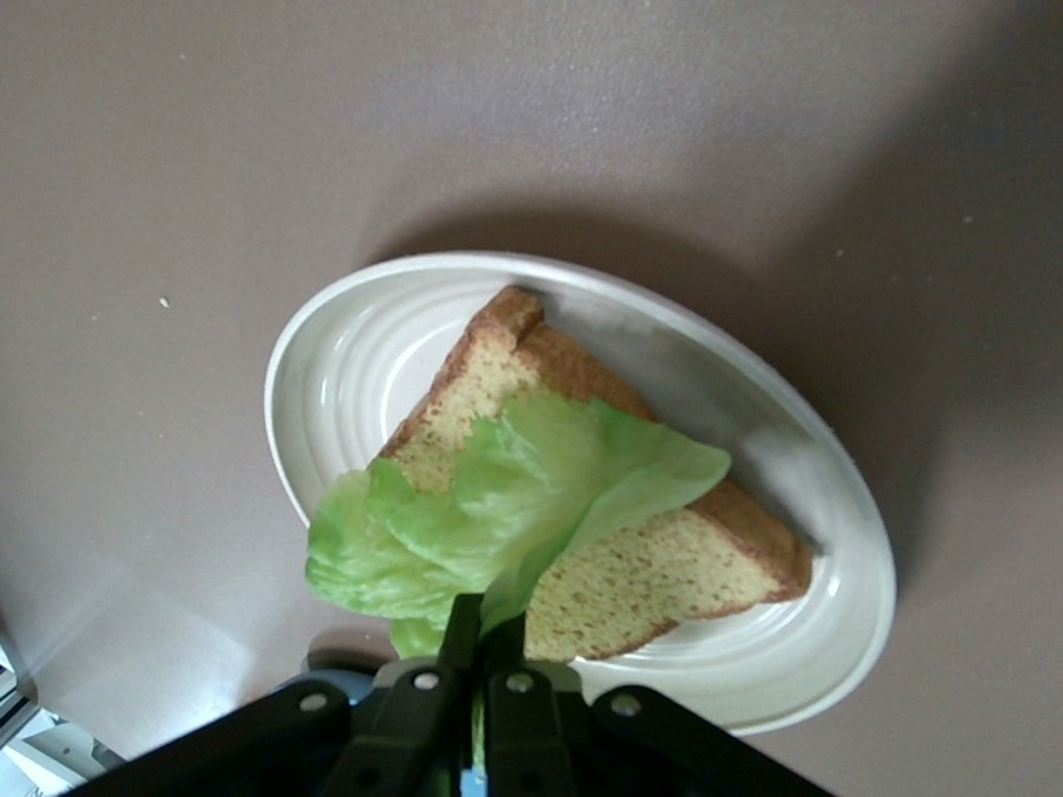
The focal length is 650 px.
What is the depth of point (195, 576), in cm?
40.6
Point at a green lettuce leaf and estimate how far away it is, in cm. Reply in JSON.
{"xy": [558, 472], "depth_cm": 15.2}
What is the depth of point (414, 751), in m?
0.092
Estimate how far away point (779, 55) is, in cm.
12.2
